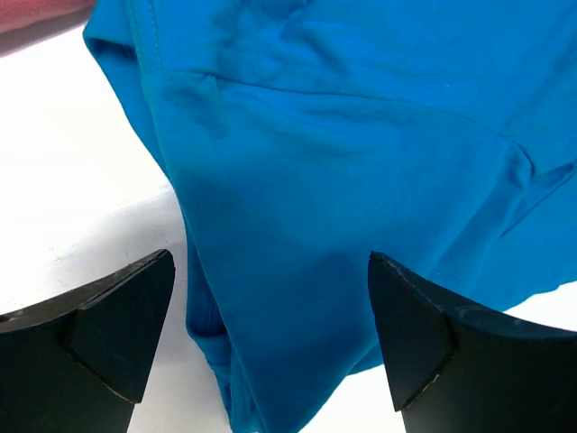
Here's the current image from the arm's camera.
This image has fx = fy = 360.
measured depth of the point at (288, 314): 17.3 cm
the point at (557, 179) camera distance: 19.1 cm
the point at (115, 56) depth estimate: 15.3 cm
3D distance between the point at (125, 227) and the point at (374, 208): 12.1 cm
